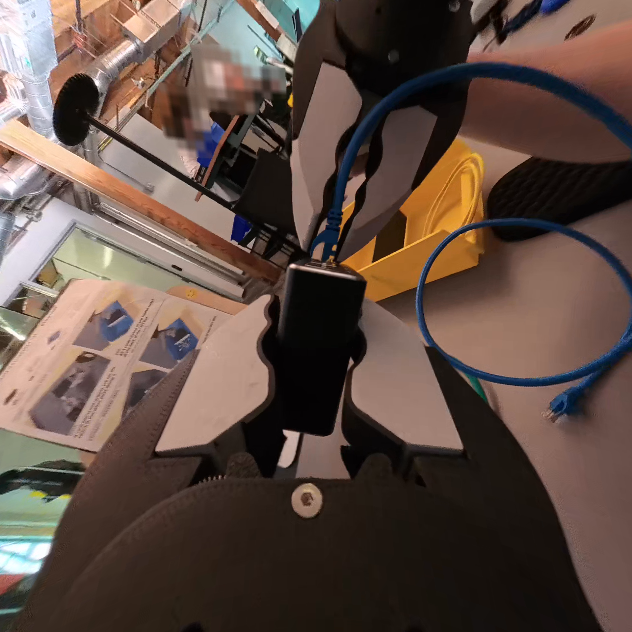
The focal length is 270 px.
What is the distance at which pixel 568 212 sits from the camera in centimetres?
29.8

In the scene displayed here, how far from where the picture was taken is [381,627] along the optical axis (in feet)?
0.12

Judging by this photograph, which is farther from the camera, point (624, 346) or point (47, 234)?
point (47, 234)

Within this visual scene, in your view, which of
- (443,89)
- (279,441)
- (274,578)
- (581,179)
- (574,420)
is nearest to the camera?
(274,578)

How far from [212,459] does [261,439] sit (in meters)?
0.01

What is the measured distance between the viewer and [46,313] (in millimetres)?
526

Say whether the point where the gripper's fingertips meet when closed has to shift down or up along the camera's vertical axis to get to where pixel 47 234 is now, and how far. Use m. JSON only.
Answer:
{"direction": "up", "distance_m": 0.981}

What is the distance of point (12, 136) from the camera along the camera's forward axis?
2219mm

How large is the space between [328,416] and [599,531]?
26.2 cm

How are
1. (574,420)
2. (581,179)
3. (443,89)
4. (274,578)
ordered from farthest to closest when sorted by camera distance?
(581,179) > (574,420) > (443,89) > (274,578)

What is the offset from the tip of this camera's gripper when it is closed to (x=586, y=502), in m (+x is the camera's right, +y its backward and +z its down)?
(0.215, -0.066, 0.157)

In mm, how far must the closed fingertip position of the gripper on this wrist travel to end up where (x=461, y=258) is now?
309

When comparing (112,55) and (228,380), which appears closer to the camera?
(228,380)

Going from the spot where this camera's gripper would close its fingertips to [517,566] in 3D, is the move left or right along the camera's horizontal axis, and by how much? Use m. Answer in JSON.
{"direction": "right", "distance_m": 0.033}

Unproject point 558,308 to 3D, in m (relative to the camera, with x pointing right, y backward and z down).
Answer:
(0.256, -0.280, -0.007)

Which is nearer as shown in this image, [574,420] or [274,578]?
[274,578]

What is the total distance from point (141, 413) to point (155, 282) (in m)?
5.02

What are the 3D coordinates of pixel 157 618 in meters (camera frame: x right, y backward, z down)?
(-0.023, -0.038, 0.043)

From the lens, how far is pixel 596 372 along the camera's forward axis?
234 mm

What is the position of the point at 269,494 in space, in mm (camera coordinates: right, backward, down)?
(-9, -51, 34)

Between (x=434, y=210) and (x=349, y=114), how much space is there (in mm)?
410

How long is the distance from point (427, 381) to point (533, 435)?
26.3cm

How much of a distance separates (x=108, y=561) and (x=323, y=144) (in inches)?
6.45

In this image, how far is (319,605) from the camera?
39mm

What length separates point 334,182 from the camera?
14.7 centimetres

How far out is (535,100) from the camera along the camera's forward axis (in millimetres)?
204

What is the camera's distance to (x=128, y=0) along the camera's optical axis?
3.79 metres
